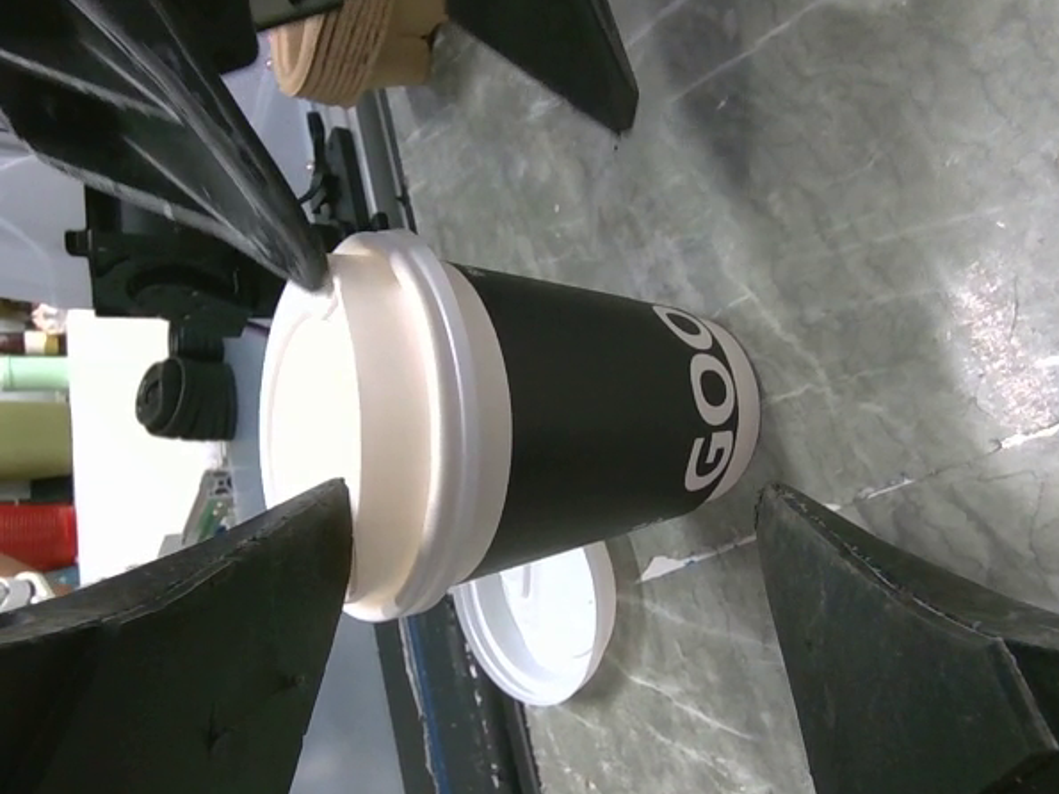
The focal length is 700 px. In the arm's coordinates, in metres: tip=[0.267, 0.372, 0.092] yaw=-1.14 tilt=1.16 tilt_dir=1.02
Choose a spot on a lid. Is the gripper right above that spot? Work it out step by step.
Lid: pixel (536, 622)
Spot straight below the gripper: (557, 496)
Gap right in the picture ≈ -0.122 m
Gap up in the picture ≈ -0.072 m
Picture right, in the arm's axes = (cos(yaw), sin(yaw)) = (cos(-1.14), sin(-1.14)) = (0.418, -0.909)
Picture up, in the arm's axes = (-sin(yaw), cos(yaw)) = (0.909, 0.418)
Move = gap right * picture right + gap up * picture up = -0.122 * (0.418, -0.909) + (-0.072) * (0.909, 0.418) = (-0.116, 0.081) m
Target = tip + move = (0.267, 0.372) + (-0.116, 0.081) = (0.151, 0.453) m
Length of the move = sqrt((-0.116)^2 + 0.081^2) = 0.141 m
Lined up (within 0.02 m)? 0.141 >= 0.02, so no
